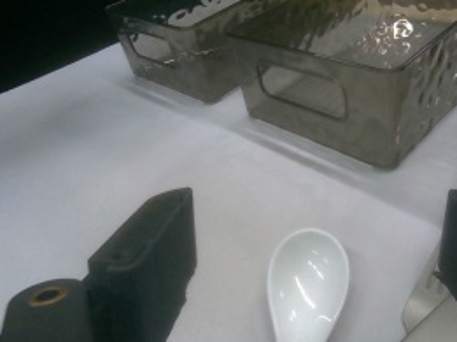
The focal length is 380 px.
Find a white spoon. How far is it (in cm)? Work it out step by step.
Location: (307, 292)
Endpoints: (270, 312), (340, 312)
Span in the image = 340 - 270 = 70 px
Actual span ≈ 3.6 cm
Distance = focal length * actual span / span in the image = 380 * 3.6 / 70 = 19.5 cm
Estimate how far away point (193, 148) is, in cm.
32.6
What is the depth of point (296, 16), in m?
0.35
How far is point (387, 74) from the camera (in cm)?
21.5
